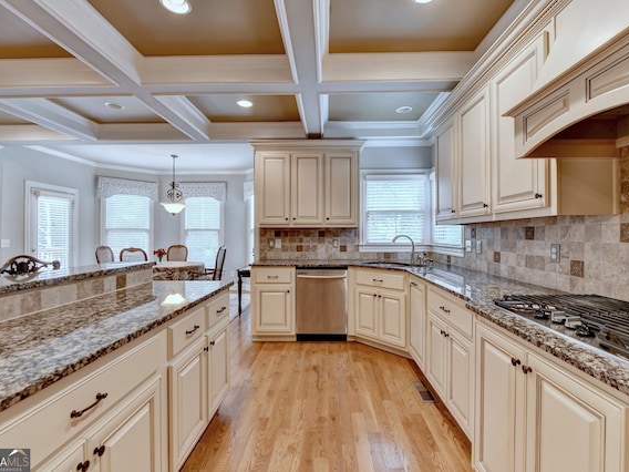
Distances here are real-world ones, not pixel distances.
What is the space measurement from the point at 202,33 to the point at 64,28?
804 millimetres

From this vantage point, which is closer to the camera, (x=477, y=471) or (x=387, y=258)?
(x=477, y=471)

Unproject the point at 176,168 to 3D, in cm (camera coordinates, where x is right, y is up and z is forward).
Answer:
(-287, 139, 667)

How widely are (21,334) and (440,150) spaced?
3120 millimetres

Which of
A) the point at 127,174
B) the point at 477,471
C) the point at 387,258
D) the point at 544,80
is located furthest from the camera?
the point at 127,174

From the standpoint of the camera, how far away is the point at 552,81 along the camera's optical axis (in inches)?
46.6

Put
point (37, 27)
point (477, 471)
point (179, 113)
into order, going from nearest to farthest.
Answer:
point (477, 471) → point (37, 27) → point (179, 113)

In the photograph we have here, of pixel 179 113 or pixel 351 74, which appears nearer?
pixel 351 74

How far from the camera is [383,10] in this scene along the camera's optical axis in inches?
80.4

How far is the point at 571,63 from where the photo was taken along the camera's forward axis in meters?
1.09

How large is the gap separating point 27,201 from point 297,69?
5038 millimetres

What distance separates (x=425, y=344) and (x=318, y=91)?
7.50 ft

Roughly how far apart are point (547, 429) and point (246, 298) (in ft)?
18.2

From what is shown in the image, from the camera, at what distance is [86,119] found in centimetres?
395

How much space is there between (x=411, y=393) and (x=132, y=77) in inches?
129

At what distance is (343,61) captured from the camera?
2.55 meters

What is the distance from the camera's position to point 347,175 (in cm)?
392

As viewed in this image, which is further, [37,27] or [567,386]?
[37,27]

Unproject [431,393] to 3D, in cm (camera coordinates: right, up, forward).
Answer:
(91, -123, 250)

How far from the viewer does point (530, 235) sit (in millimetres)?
2135

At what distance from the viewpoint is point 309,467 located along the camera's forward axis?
173 cm

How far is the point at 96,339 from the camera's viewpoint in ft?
3.59

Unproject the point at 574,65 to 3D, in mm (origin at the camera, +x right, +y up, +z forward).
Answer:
(878, 575, 1085)
